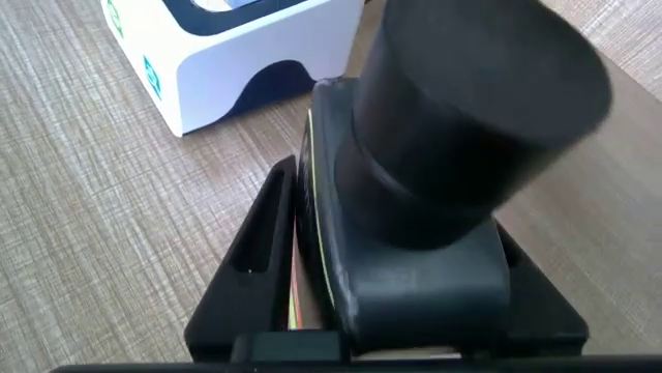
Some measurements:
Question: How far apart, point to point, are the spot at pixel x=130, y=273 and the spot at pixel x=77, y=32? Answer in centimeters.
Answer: 14.5

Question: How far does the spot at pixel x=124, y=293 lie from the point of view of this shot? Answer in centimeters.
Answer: 13.9

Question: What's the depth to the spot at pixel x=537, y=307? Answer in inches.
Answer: 3.0

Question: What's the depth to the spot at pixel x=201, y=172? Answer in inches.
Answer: 6.7

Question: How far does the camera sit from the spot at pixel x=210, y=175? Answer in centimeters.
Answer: 17.2

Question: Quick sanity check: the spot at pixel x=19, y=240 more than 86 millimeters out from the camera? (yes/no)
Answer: yes

